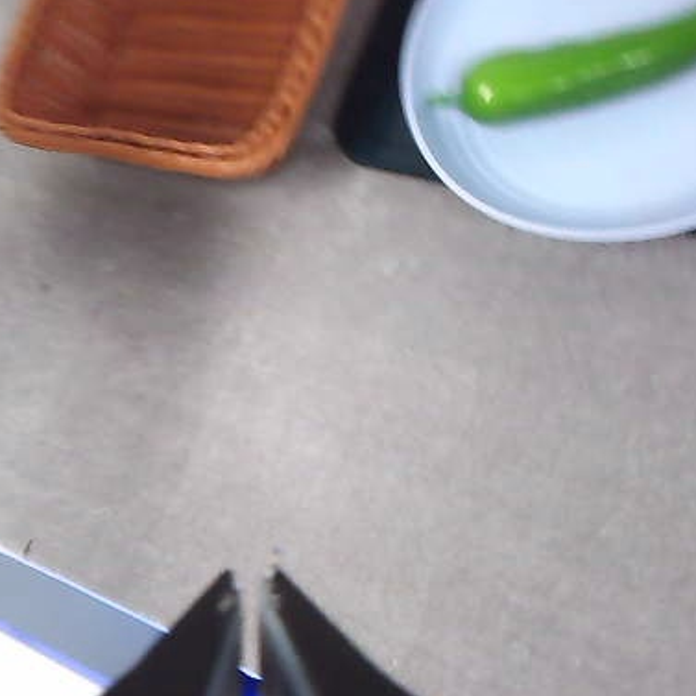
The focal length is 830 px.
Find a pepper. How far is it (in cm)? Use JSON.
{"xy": [613, 63], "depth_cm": 36.9}
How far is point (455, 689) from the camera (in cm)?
36.6
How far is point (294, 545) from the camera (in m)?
0.411
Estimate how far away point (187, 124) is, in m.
0.486
